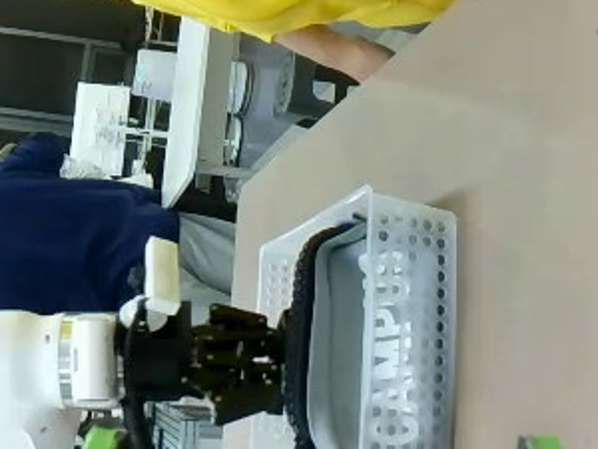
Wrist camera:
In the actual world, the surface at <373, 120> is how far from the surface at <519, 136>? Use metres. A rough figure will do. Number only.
0.25
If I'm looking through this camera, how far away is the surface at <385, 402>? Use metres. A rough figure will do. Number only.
0.47
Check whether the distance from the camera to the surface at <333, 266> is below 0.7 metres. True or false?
true
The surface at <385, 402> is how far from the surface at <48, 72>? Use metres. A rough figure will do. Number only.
6.08
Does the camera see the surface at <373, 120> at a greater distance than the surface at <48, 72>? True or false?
false
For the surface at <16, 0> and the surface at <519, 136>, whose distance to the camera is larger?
surface at <16, 0>
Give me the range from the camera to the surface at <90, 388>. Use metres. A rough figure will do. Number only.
0.55
